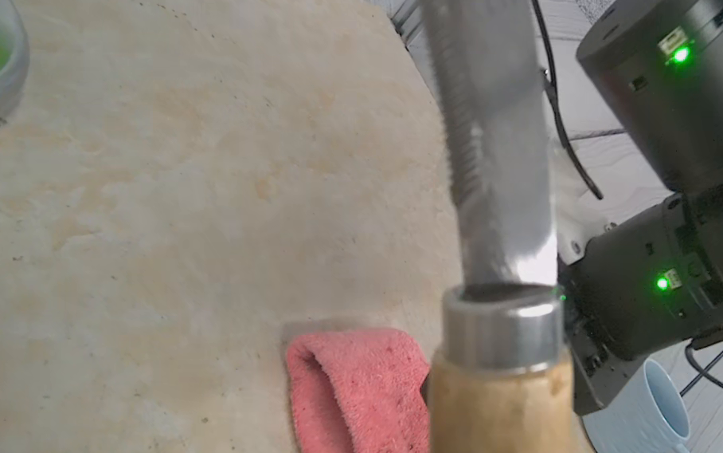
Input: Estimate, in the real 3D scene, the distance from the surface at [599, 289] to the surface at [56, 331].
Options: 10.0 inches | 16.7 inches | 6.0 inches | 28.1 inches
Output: 10.0 inches
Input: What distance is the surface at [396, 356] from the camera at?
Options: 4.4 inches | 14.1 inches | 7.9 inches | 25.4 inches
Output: 14.1 inches
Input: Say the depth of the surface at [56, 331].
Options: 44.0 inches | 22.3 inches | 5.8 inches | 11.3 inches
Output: 11.3 inches
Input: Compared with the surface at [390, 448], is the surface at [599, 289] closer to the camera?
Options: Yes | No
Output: Yes
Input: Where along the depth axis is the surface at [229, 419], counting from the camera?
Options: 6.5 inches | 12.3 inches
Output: 12.3 inches
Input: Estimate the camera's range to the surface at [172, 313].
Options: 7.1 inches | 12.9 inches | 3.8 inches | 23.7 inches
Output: 12.9 inches
